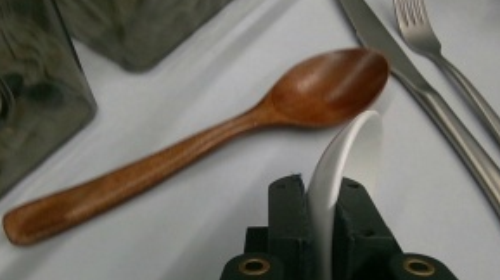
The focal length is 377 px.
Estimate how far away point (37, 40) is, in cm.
12.7
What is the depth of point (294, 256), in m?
0.08
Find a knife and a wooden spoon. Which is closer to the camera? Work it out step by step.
Knife: at (450, 123), depth ≈ 19.5 cm
Wooden spoon: at (197, 139), depth ≈ 16.5 cm
Compare the depths: 16.5 < 19.5
Closer: wooden spoon
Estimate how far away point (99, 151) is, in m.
0.17
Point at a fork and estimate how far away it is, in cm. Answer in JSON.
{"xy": [497, 125], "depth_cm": 20.0}
